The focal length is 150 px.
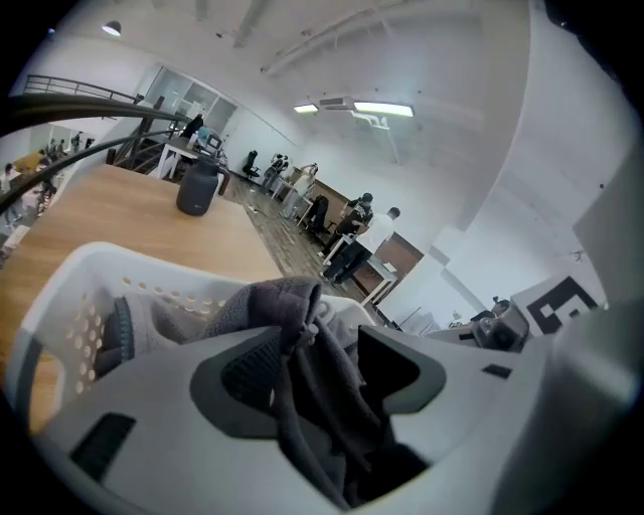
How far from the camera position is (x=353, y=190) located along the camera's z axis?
3585 mm

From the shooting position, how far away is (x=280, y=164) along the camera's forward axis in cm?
460.3

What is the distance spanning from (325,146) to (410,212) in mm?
3449

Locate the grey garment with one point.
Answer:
(272,303)

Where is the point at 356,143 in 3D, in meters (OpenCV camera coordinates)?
(0.979, -3.148, 3.675)

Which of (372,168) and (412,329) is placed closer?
(412,329)

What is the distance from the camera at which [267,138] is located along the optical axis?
4.198 metres

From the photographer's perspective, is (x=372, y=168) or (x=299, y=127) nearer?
(x=372, y=168)

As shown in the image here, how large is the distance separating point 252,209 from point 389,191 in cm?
305.1

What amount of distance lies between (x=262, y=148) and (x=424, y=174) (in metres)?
4.903

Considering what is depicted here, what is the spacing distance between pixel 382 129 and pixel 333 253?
2.712 metres

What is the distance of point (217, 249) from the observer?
0.442 metres

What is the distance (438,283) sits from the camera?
2.186 m

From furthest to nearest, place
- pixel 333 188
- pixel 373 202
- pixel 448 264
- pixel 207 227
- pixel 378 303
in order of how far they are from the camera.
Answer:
pixel 333 188, pixel 373 202, pixel 378 303, pixel 448 264, pixel 207 227

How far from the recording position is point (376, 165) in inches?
130.62

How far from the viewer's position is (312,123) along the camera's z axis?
4202 millimetres

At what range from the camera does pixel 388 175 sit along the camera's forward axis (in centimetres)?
313.7

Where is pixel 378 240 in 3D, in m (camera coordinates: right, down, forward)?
(0.854, -0.204, 2.198)
